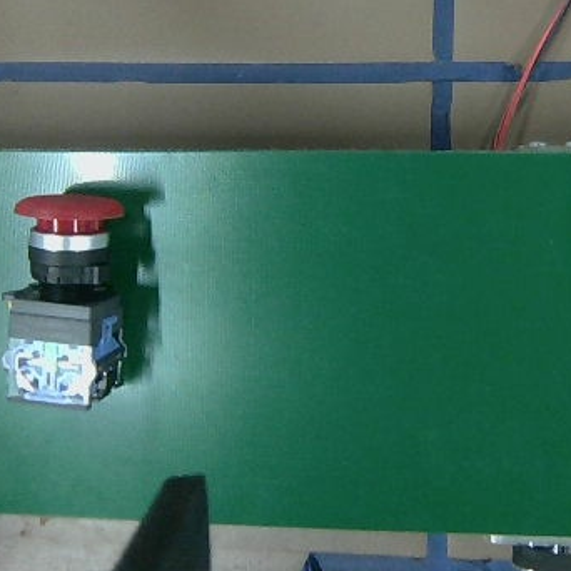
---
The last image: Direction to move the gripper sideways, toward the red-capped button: left.
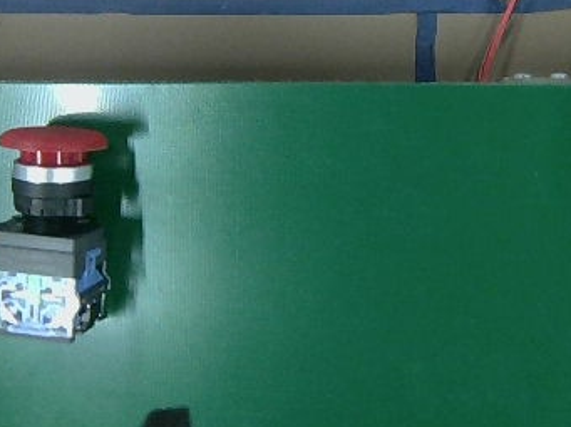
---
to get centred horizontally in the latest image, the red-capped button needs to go right.
